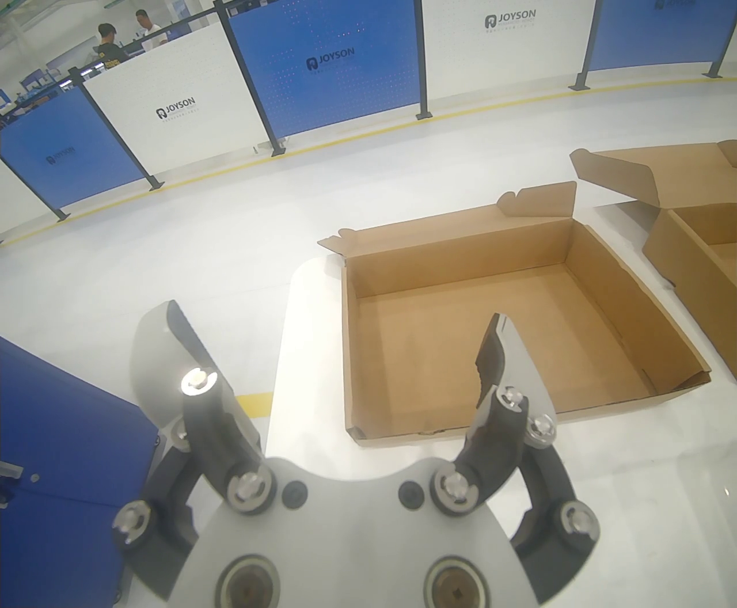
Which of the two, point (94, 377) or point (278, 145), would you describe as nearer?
point (94, 377)

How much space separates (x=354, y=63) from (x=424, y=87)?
657mm

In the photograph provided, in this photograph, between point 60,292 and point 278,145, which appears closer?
point 60,292

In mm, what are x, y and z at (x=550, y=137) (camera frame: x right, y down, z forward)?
(1469, -1266, 1995)

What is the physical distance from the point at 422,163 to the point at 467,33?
123.0 cm

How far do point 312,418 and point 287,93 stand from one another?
3032 millimetres

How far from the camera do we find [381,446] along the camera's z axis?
0.286 meters

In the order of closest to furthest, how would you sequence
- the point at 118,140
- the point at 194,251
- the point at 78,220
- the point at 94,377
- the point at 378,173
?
the point at 94,377 < the point at 194,251 < the point at 378,173 < the point at 118,140 < the point at 78,220

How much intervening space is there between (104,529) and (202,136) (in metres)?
3.158

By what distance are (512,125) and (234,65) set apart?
2413 mm

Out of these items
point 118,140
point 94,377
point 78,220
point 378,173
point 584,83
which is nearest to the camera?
point 94,377

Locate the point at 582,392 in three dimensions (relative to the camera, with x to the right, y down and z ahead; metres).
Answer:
(0.234, 0.092, 0.275)

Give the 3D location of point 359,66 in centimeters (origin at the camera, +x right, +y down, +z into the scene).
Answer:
(1.7, -206.5, 230.3)

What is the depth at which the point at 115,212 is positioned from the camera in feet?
9.356

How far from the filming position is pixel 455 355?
331 millimetres

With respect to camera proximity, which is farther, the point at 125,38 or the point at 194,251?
the point at 125,38

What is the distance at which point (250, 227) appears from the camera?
204.1 centimetres

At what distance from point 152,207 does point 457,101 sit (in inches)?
126.50

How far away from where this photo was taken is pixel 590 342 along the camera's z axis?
305mm

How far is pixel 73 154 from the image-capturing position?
2657 millimetres

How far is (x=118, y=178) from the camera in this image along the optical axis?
9.598 ft

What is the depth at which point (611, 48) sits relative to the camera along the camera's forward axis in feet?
6.843

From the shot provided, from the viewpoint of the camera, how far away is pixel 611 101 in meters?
2.204
